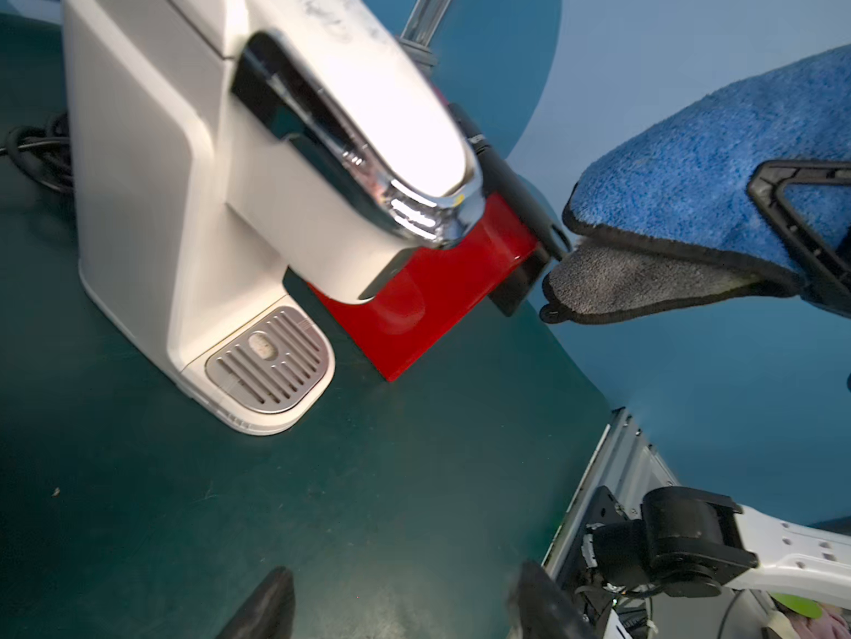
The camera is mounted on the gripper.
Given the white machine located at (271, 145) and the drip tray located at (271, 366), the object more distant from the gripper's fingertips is the drip tray.
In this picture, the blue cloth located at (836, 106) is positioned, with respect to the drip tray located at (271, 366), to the right.
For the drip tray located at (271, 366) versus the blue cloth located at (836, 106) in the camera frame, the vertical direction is down.
